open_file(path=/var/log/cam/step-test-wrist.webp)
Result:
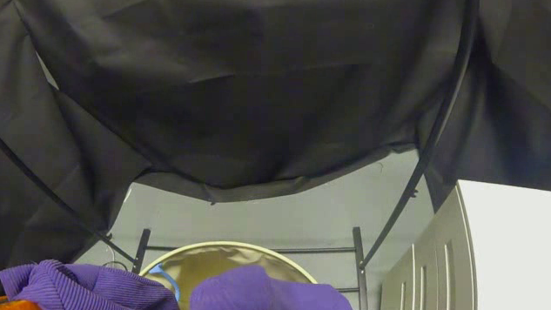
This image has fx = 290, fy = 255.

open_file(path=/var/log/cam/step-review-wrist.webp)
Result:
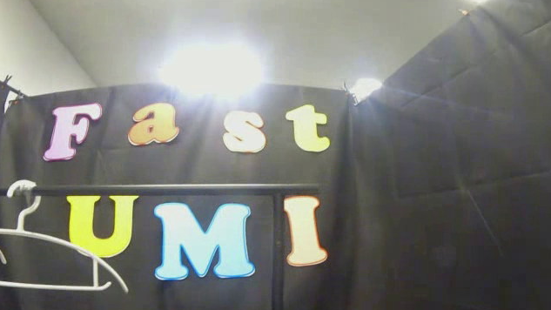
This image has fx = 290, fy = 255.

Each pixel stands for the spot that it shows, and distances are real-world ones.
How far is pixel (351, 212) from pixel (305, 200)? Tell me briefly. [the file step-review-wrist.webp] Pixel (351, 212) and pixel (305, 200) sit about 203 millimetres from each other.
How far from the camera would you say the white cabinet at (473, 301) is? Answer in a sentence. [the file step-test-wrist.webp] Relative to the camera, the white cabinet at (473, 301) sits at a depth of 244 millimetres.
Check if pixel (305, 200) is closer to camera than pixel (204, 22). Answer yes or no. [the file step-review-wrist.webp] yes
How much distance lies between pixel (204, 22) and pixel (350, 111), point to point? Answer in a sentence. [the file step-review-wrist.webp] A straight line from pixel (204, 22) to pixel (350, 111) would be 1744 millimetres long.
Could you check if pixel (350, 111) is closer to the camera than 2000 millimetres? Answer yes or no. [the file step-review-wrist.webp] yes
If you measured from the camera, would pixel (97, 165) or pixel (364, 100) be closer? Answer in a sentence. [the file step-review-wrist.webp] From the camera's viewpoint, the closer of pixel (97, 165) and pixel (364, 100) is pixel (97, 165).
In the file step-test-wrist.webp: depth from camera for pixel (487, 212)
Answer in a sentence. Seen from the camera, pixel (487, 212) lies at a depth of 338 millimetres.
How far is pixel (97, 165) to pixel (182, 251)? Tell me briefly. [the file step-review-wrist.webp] Pixel (97, 165) and pixel (182, 251) sit about 554 millimetres from each other.
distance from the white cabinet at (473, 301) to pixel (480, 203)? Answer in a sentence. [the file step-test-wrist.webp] The vector from the white cabinet at (473, 301) to pixel (480, 203) has a length of 178 millimetres.
